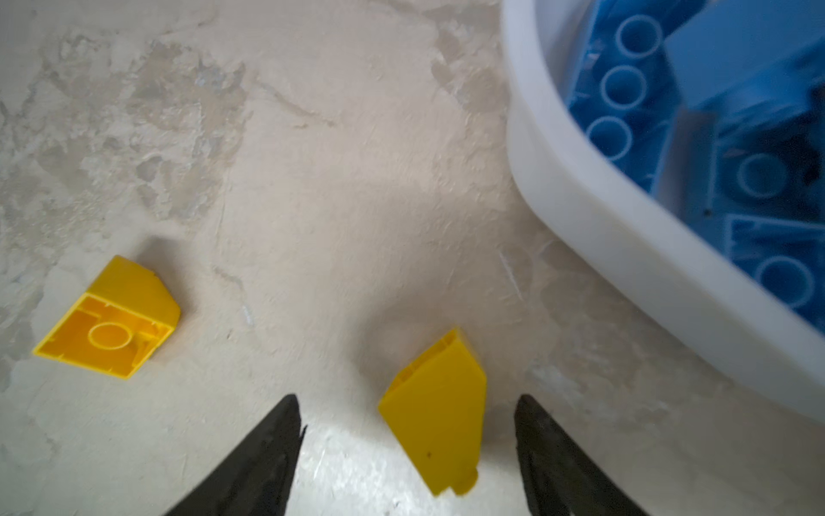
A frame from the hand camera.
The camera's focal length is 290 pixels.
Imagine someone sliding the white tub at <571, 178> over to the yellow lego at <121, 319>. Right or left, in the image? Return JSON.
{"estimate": "left"}
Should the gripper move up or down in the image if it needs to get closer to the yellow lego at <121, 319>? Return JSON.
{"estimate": "up"}
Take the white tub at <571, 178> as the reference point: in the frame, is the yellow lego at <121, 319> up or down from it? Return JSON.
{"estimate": "down"}
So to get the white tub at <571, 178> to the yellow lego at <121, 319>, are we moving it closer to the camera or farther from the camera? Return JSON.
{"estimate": "farther"}
